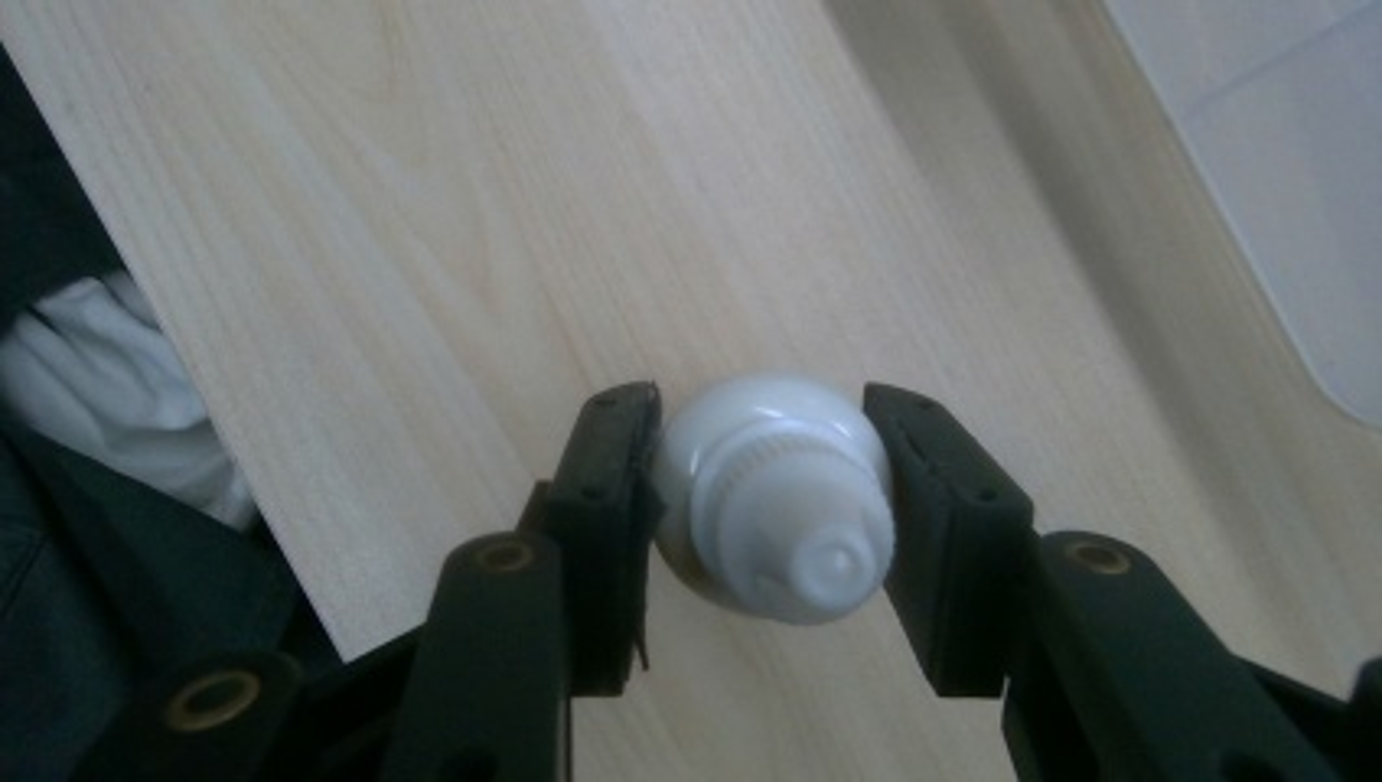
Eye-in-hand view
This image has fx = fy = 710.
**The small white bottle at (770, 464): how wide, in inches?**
1.1

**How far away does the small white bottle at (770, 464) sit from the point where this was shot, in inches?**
3.0

